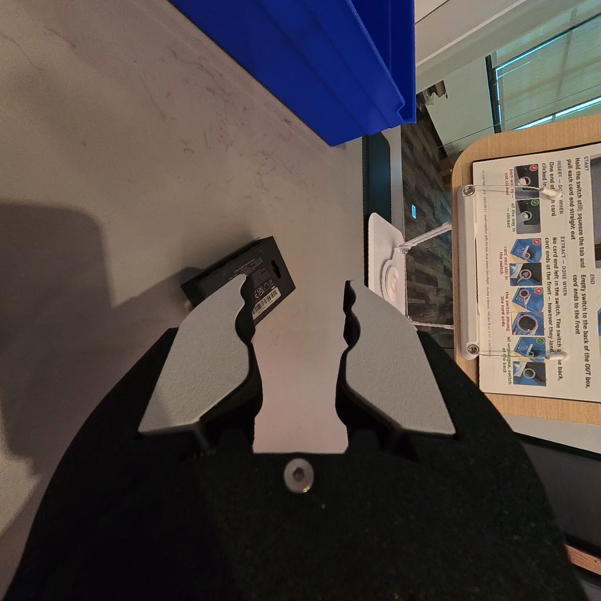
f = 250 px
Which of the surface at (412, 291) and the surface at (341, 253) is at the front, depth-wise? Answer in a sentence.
The surface at (341, 253) is nearer.
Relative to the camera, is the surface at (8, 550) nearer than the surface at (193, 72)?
Yes.
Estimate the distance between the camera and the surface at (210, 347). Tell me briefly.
Depth: 82 millimeters.
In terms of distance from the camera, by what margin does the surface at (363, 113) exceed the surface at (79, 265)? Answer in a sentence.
The surface at (363, 113) is farther by 130 millimeters.
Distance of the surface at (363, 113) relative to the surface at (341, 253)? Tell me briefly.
Close to 156 millimeters.
